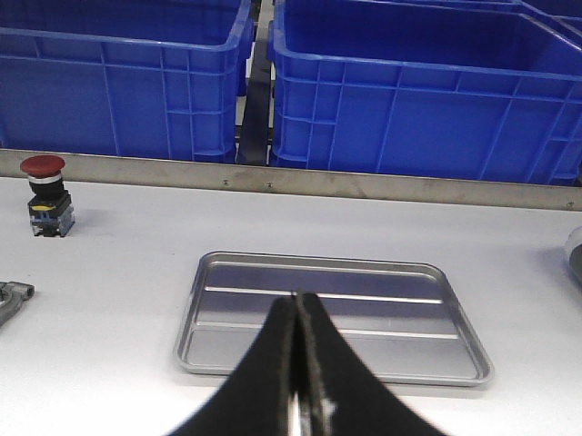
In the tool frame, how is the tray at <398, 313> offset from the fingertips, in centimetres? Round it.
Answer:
Shift 9cm right, 15cm down and 24cm forward.
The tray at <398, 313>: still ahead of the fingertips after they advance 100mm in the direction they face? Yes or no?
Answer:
yes
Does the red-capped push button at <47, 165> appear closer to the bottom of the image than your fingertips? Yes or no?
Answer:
No.
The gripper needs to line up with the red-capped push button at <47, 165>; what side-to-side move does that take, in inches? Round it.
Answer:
Roughly 9in left.
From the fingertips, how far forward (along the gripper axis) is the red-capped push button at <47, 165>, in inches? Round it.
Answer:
13in forward.
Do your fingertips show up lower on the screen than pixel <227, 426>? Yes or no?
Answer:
No.
